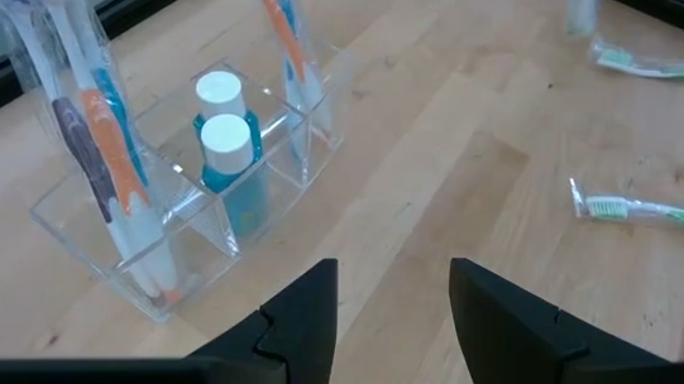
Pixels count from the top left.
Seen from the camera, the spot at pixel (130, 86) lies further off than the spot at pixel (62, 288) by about 86 mm.
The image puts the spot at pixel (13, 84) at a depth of 311 mm.
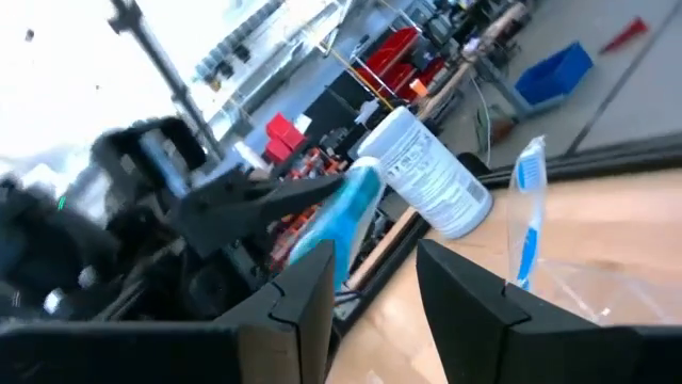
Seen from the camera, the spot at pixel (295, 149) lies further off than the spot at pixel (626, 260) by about 1975 mm.
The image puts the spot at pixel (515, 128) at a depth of 2906 mm.
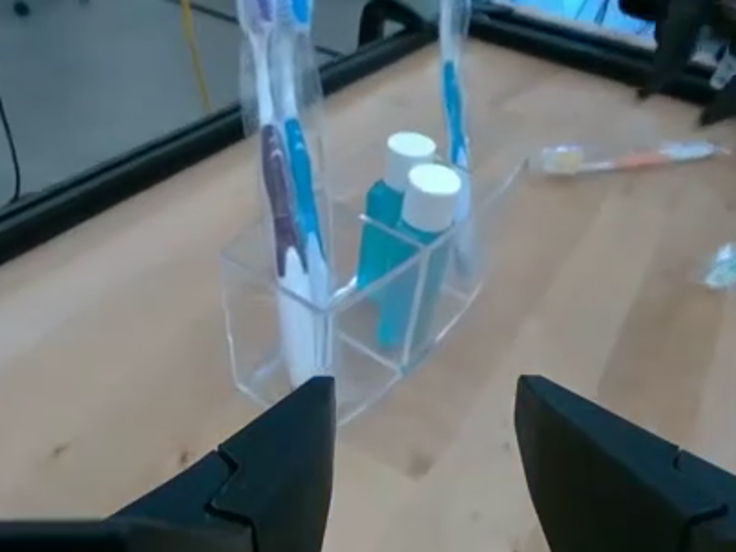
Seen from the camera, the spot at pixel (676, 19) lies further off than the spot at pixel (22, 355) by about 67 mm.
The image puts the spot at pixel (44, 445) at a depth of 242 mm.
